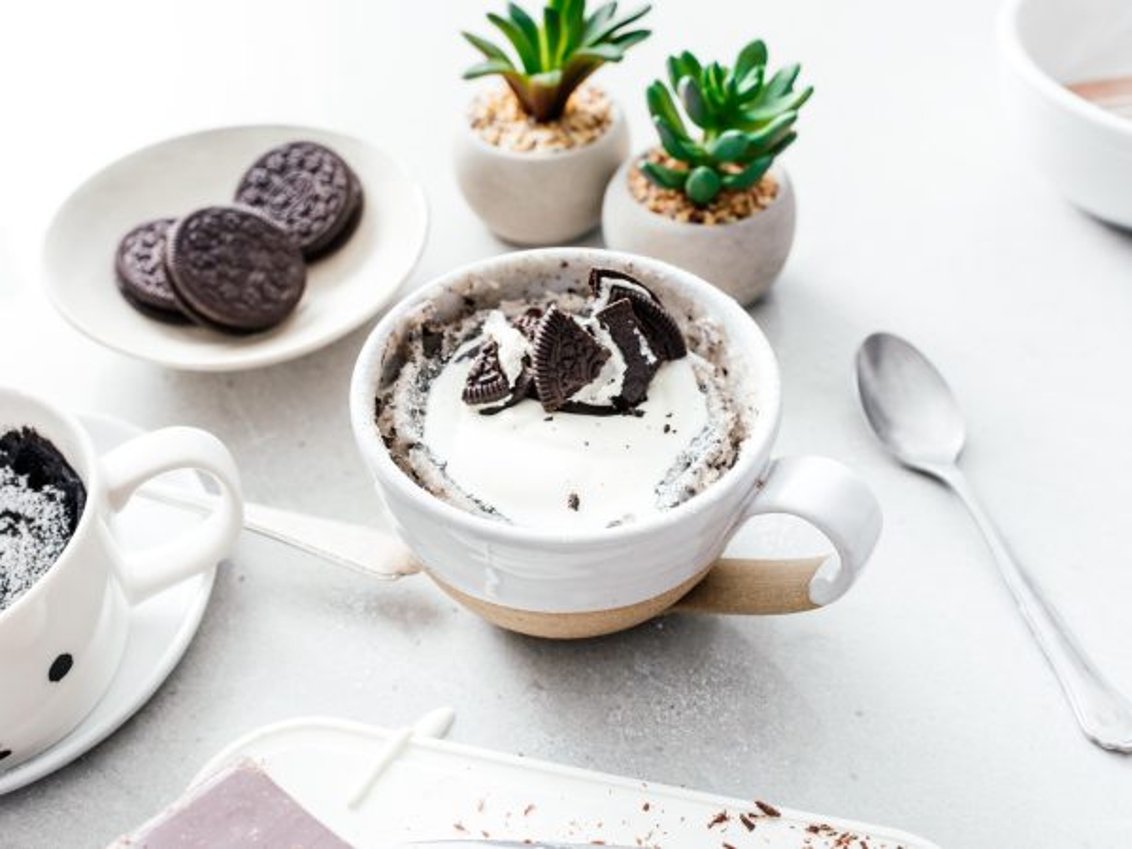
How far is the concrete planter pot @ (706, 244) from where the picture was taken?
About 22.7 inches
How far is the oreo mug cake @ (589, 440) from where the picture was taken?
About 19.0 inches
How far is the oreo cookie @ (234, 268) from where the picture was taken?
About 22.6 inches
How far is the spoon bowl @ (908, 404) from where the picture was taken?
About 22.0 inches
